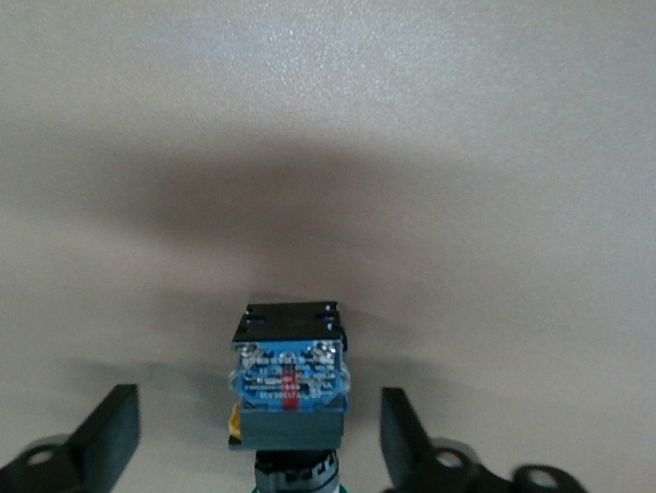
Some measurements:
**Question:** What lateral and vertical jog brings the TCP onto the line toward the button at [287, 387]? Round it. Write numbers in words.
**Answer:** Right by one centimetre, up by two centimetres.

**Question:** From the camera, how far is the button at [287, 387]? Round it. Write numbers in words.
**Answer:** Thirteen centimetres.

